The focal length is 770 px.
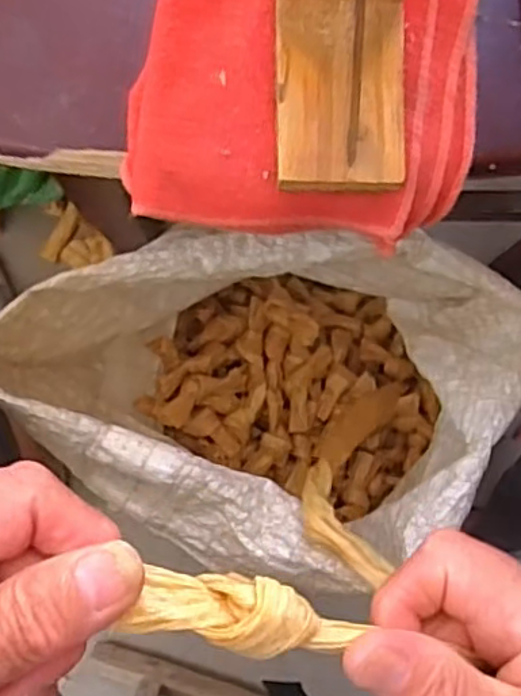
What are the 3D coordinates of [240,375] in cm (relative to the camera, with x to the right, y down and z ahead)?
(-1.7, 2.5, 67.4)

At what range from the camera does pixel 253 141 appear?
38.2cm

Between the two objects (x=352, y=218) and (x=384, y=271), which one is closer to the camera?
(x=352, y=218)

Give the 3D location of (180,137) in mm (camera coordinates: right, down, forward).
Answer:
(-38, -100, 381)

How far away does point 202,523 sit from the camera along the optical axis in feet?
1.66

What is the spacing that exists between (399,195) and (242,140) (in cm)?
8.2

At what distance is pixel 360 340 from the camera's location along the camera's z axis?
2.331ft

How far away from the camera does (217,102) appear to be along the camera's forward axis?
1.258ft

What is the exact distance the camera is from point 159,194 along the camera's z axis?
1.235ft

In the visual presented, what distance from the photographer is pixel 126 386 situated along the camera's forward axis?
2.227 feet

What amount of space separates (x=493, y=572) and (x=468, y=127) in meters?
0.24

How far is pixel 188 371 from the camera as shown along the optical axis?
0.65 metres

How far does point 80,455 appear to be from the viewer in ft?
1.65

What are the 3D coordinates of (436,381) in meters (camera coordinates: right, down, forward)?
(0.124, 0.024, 0.534)

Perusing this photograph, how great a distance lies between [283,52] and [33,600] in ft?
0.91

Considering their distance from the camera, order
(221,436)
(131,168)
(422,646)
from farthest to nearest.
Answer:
(221,436) > (131,168) > (422,646)

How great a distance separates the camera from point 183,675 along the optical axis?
0.74 meters

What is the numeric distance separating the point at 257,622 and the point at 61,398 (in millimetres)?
402

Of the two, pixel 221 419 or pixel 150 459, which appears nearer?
pixel 150 459

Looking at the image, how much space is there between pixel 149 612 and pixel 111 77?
0.27m

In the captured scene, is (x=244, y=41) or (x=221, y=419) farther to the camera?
(x=221, y=419)

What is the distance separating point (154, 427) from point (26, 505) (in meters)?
0.46

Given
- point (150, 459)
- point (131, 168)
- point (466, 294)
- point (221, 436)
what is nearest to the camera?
point (131, 168)
